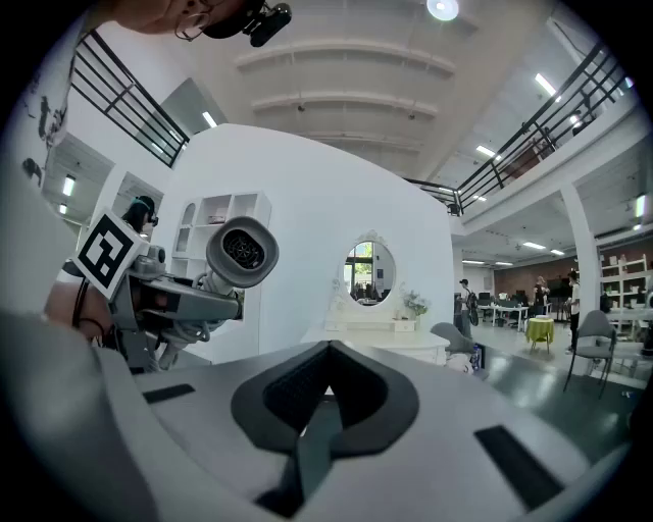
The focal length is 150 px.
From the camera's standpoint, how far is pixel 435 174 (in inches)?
162.68

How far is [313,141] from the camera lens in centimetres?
160.4

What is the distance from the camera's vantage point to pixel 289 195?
148.4 cm

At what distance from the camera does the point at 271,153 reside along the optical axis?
159.0cm

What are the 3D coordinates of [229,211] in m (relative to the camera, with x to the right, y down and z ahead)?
(-0.902, -0.465, 1.231)

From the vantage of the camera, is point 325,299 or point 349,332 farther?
point 325,299

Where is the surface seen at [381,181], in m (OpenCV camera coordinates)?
(0.558, -0.844, 1.463)

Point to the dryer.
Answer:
(242, 253)

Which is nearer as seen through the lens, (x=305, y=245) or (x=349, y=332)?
(x=349, y=332)

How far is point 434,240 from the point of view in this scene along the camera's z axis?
1.342 metres

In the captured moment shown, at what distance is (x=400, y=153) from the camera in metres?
4.522

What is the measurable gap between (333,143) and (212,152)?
412.3 centimetres

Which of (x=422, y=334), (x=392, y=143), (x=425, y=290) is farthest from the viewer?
(x=392, y=143)

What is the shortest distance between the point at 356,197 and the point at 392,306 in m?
1.074

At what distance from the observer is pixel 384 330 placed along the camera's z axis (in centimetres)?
117.1

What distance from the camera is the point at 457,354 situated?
1.034 meters

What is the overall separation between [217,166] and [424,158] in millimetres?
5830

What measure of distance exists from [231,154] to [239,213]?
1.144 meters
